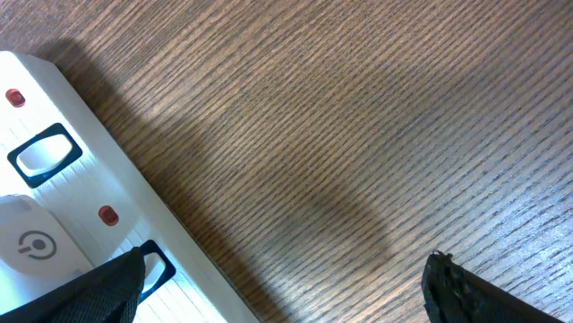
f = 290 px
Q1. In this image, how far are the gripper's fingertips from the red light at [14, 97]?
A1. 0.111 meters

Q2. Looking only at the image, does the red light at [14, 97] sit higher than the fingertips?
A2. yes

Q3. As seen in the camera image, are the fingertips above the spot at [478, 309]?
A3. yes

